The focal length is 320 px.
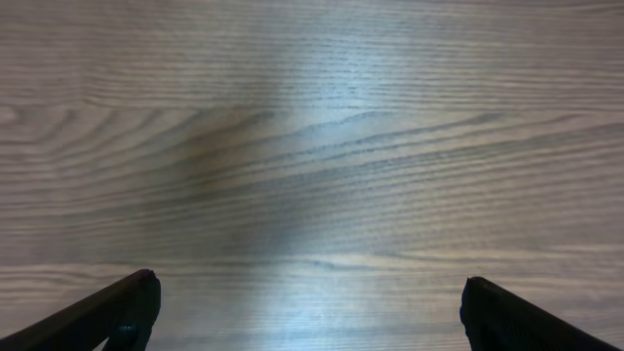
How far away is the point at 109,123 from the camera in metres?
0.237

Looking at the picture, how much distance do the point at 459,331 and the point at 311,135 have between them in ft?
0.757

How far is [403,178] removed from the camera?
26.4 cm

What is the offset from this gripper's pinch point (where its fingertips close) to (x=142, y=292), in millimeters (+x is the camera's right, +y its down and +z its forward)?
(-46, -2, -9)

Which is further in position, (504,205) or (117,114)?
(504,205)

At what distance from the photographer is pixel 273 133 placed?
0.816 feet

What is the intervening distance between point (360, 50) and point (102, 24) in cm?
18.9

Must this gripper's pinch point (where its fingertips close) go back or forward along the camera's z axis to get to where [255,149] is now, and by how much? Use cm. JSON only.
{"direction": "forward", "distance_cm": 15.5}

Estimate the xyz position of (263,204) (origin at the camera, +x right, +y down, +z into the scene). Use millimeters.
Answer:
(-41, 22, 258)

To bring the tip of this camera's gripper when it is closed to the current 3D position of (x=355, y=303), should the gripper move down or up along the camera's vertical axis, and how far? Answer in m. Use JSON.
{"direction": "down", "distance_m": 0.079}

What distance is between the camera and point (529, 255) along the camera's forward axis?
28.7cm

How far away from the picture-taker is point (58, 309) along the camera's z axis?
25.9cm

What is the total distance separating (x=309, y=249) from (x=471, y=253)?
0.145 meters

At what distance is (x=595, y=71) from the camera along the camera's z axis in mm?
261

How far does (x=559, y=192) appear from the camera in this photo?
27.8cm

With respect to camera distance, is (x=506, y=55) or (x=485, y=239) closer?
(x=506, y=55)

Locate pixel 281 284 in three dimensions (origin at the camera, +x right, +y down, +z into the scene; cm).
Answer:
(-2.8, 9.2, 27.2)

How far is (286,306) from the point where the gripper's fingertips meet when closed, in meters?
0.198

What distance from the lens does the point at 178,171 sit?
0.248 m

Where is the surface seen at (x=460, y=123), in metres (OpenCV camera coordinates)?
(0.121, -0.044, 0.260)

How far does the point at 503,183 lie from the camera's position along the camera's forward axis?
0.272m

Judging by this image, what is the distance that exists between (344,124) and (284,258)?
0.123m

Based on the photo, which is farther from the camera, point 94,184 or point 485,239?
point 485,239

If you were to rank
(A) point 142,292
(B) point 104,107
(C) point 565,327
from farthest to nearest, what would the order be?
(B) point 104,107, (A) point 142,292, (C) point 565,327

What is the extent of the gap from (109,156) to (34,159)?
5.5 cm

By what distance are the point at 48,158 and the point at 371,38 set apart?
0.864 feet

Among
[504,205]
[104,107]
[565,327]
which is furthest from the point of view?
[504,205]
